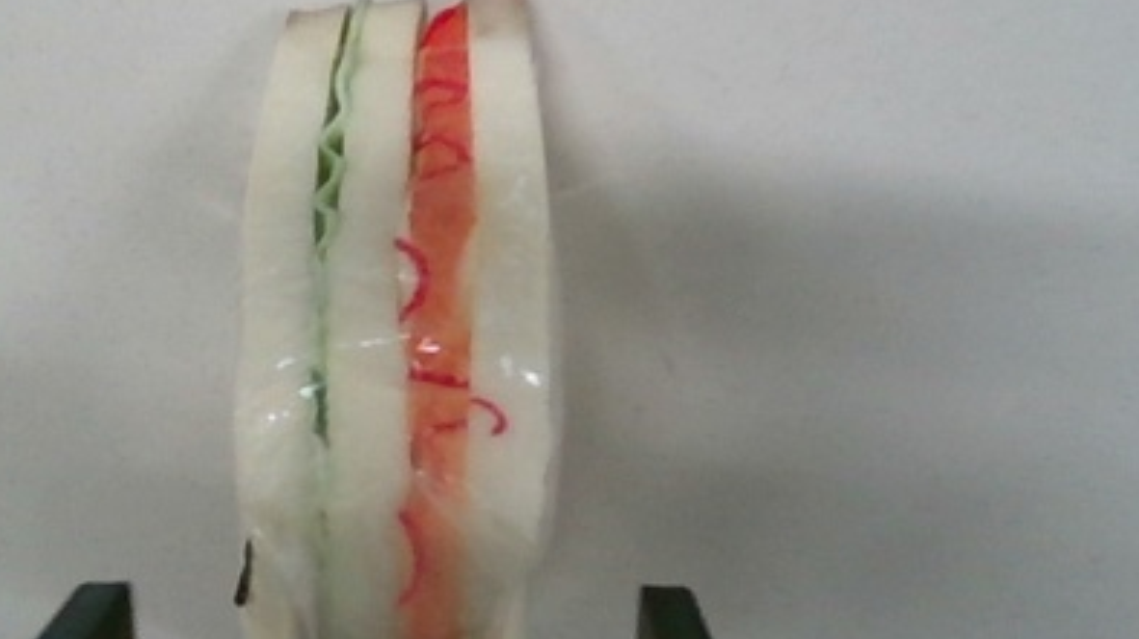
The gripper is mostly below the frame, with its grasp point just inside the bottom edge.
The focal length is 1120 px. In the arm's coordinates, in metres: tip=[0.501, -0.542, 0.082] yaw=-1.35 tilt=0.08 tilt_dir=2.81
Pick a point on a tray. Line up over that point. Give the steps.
Tray: at (935, 137)
Going straight down, the gripper lands at: (396, 608)
Error right in the picture ≈ 0.100 m
Error up in the picture ≈ 0.062 m
Picture right, in the arm's axes = (cos(yaw), sin(yaw)) = (cos(-1.35), sin(-1.35)) = (0.219, -0.976)
Picture up, in the arm's axes = (-sin(yaw), cos(yaw)) = (0.976, 0.219)
Move = error right × picture right + error up × picture up = 0.100 × (0.219, -0.976) + 0.062 × (0.976, 0.219) = (0.082, -0.084) m
Goal = tip + move = (0.501, -0.542) + (0.082, -0.084) = (0.583, -0.626) m
Length of the move = √(0.082² + (-0.084)²) = 0.117 m
Lined up before moving (within 0.02 m)? 0.117 ≥ 0.02, so no
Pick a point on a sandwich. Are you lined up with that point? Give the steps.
Sandwich: at (397, 423)
Going straight down, the gripper lands at: (396, 608)
Error right in the picture ≈ 0.001 m
Error up in the picture ≈ 0.028 m
Picture right, in the arm's axes = (cos(yaw), sin(yaw)) = (cos(-1.35), sin(-1.35)) = (0.219, -0.976)
Picture up, in the arm's axes = (-sin(yaw), cos(yaw)) = (0.976, 0.219)
Move = error right × picture right + error up × picture up = 0.001 × (0.219, -0.976) + 0.028 × (0.976, 0.219) = (0.028, 0.005) m
Goal = tip + move = (0.501, -0.542) + (0.028, 0.005) = (0.529, -0.537) m
Length of the move = √(0.028² + 0.005²) = 0.028 m
Lined up (within 0.02 m)? 0.028 ≥ 0.02, so no
